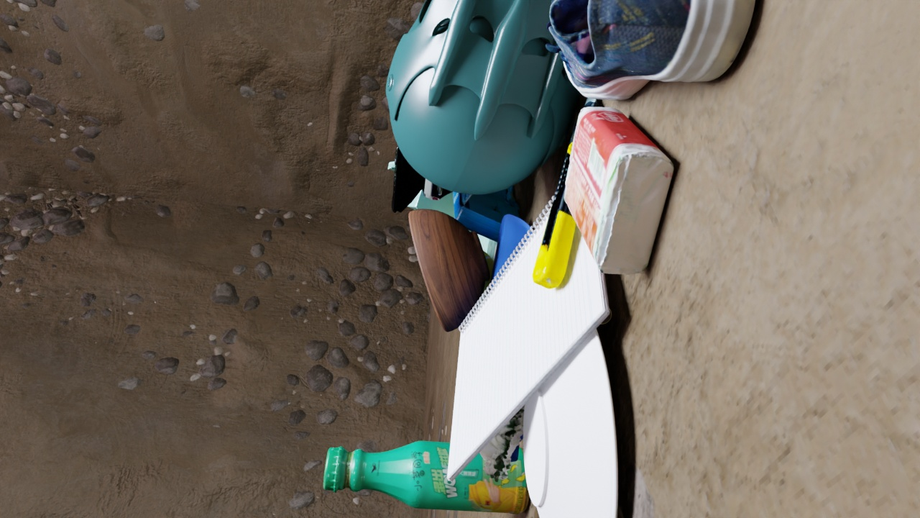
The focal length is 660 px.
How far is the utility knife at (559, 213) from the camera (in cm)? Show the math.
Edges: (571, 143), (533, 281)
Real span across the view ≈ 11.3 cm
Apparent span = √((571 − 533)² + (281 − 143)²) = 143 px
Depth = focal length × real span / apparent span = 660 × 11.3 / 143 = 52.2 cm
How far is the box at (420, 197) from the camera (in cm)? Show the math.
Edges: (387, 167), (454, 202)
Real span across the view ≈ 11.7 cm
Apparent span = √((454 − 387)² + (202 − 167)²) = 76 px
Depth = focal length × real span / apparent span = 660 × 11.7 / 76 = 101.6 cm
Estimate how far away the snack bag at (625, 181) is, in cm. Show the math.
Edges: (636, 125), (600, 268)
Real span across the view ≈ 9.7 cm
Apparent span = √((636 − 600)² + (268 − 125)²) = 147 px
Depth = focal length × real span / apparent span = 660 × 9.7 / 147 = 43.6 cm
